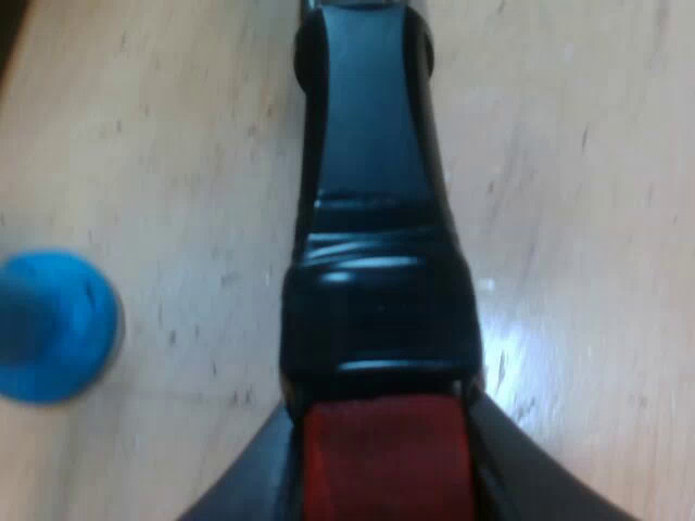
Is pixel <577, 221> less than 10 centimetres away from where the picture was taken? no
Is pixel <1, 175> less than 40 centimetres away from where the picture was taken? yes
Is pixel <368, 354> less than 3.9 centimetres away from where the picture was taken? no
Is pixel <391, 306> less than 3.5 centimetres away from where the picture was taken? no
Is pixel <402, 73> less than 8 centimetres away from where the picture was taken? no
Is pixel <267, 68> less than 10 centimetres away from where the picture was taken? no
